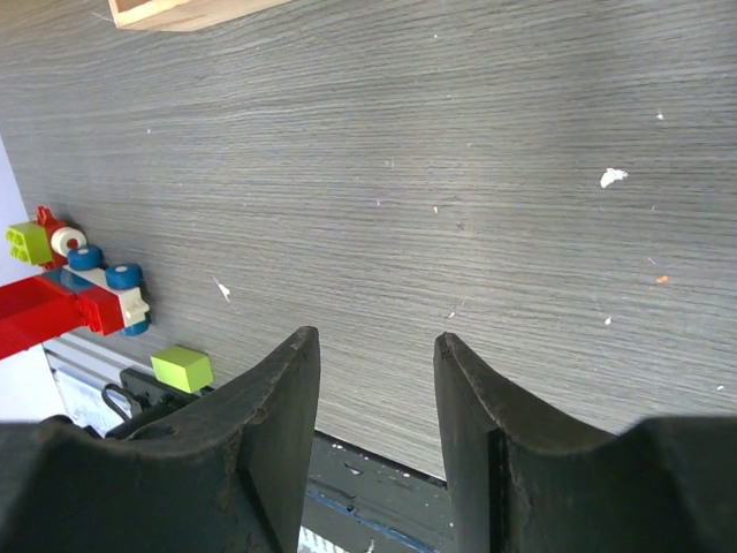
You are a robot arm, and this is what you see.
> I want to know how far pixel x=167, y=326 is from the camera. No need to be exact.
45 cm
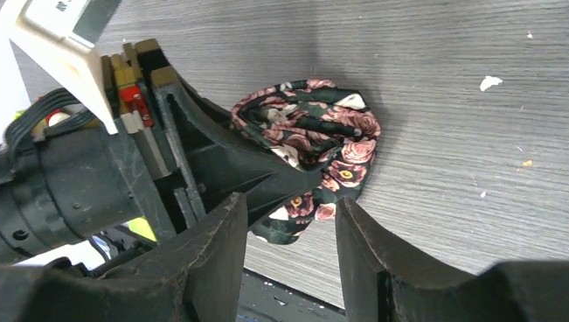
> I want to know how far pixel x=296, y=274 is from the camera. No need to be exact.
33 cm
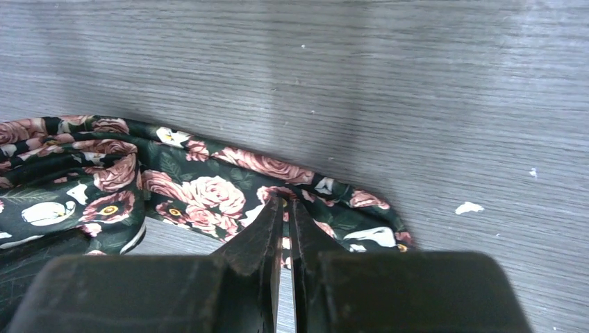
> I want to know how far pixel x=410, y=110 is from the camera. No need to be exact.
11 cm
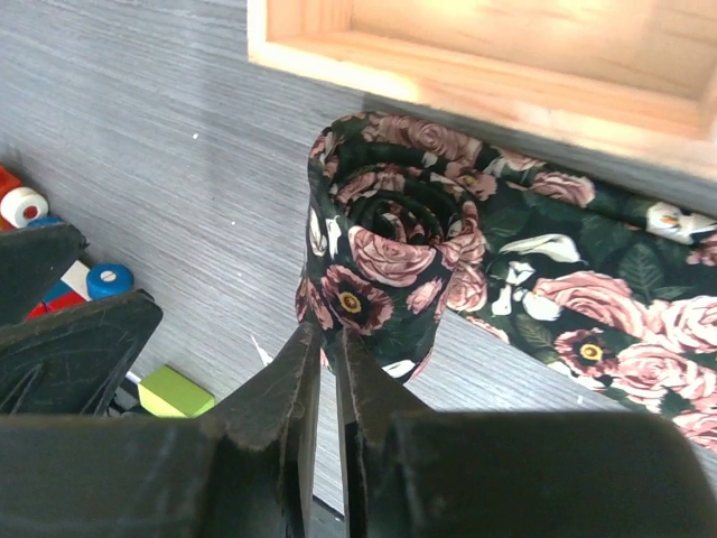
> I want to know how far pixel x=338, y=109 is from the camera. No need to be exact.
19 cm
